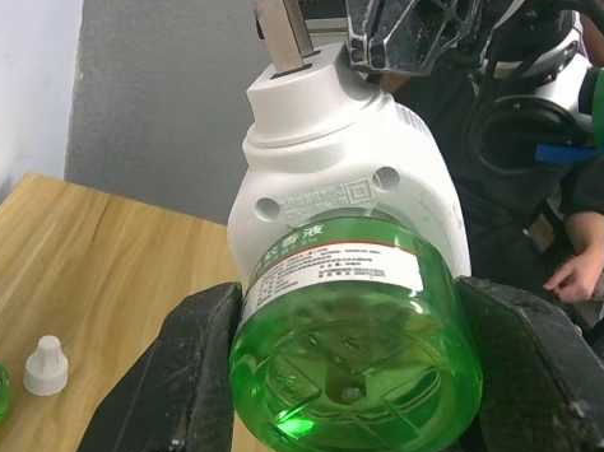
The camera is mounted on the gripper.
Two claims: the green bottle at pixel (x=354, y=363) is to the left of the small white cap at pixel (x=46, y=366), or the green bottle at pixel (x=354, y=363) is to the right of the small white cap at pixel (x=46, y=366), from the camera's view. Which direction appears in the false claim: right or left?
left

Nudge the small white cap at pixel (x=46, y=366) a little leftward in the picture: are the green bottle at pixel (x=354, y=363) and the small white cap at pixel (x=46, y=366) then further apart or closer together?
further apart

